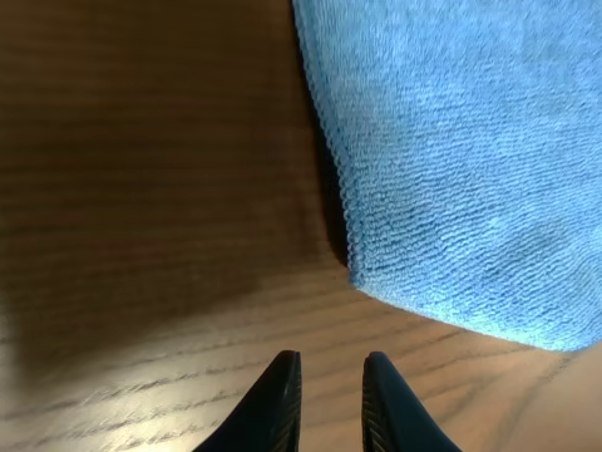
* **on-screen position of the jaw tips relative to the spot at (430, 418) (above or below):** above
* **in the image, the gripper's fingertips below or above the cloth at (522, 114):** below
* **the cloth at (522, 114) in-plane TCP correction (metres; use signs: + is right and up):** (+0.073, +0.043)
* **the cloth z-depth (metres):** 0.151
